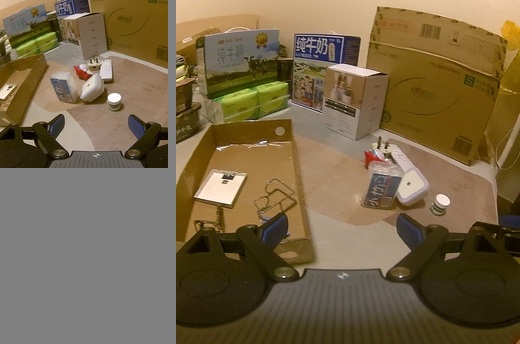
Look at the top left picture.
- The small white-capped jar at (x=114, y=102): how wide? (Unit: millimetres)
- 29 millimetres
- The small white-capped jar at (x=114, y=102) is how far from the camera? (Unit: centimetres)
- 27.7 centimetres
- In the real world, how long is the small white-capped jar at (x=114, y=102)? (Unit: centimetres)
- 4.3 centimetres
